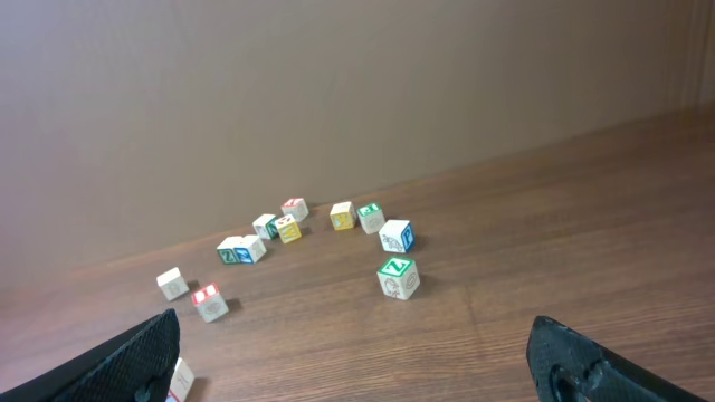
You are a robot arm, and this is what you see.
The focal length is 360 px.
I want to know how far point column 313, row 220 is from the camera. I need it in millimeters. 604 millimeters
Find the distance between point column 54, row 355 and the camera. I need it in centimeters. 47.0 centimeters
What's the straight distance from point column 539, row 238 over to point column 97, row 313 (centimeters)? 61.7 centimeters
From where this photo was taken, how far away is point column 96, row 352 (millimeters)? 70 millimeters
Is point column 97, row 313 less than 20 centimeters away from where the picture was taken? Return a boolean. false
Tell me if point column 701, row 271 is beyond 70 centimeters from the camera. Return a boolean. false
